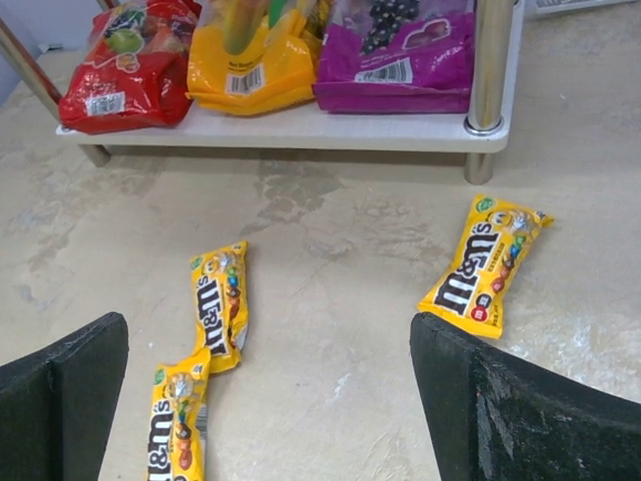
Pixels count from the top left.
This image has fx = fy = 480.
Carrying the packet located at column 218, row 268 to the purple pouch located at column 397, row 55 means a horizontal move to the right in the frame.
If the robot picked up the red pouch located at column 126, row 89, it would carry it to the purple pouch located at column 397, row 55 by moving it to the right in the frame.
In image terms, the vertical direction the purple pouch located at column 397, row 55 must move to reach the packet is down.
